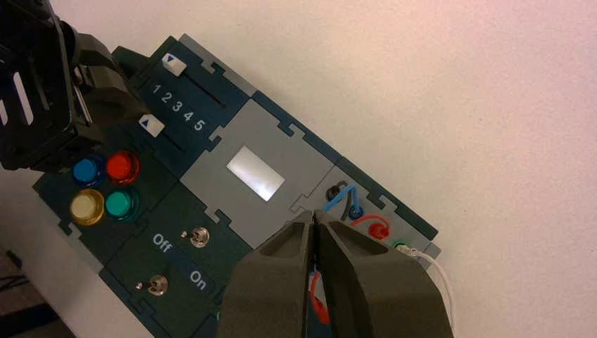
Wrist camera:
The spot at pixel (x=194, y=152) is 87 mm above the tabletop.
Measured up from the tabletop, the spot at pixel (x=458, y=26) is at 0 mm.
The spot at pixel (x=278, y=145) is 87 mm above the tabletop.
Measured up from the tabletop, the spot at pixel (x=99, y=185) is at 87 mm.
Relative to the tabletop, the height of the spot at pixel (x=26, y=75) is 203 mm.
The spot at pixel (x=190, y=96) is 88 mm above the tabletop.
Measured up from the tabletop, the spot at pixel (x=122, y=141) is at 87 mm.
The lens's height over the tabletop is 341 mm.
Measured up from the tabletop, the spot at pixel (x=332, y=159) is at 87 mm.
